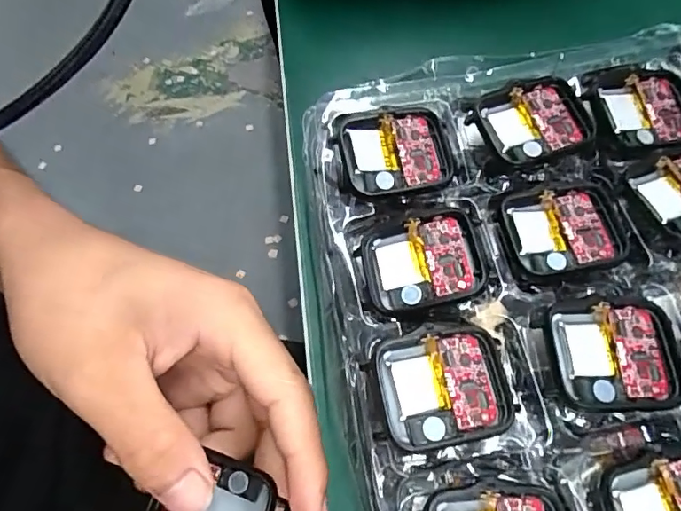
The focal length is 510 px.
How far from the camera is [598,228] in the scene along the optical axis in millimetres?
193

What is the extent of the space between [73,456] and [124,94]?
1057 mm

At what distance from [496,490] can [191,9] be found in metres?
1.427

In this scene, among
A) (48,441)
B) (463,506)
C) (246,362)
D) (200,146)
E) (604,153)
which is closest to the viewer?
(463,506)

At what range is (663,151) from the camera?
19.9 centimetres

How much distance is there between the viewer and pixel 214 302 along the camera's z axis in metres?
0.188

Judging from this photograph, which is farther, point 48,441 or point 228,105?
point 228,105

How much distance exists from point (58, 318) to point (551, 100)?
0.683ft

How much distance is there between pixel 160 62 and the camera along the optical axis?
1235mm

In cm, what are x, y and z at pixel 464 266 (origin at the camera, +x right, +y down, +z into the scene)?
(4.6, 0.4, 18.6)

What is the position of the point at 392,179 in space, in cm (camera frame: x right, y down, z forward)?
(2.1, -3.0, 20.3)

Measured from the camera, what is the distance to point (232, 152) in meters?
1.161

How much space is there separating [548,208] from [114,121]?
3.823ft

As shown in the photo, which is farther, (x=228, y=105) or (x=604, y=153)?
(x=228, y=105)

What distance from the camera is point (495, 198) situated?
0.202 metres

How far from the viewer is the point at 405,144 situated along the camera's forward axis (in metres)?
0.209

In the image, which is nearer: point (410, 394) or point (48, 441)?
point (410, 394)

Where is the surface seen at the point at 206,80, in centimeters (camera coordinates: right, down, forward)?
(-31.3, -41.0, 120.8)

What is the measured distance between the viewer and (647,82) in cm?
21.6

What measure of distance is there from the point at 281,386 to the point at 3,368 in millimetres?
242

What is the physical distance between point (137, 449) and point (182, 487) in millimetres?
21

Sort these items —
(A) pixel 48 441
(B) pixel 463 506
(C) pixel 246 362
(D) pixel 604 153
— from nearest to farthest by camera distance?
(B) pixel 463 506 < (C) pixel 246 362 < (D) pixel 604 153 < (A) pixel 48 441

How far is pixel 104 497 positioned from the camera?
338 mm
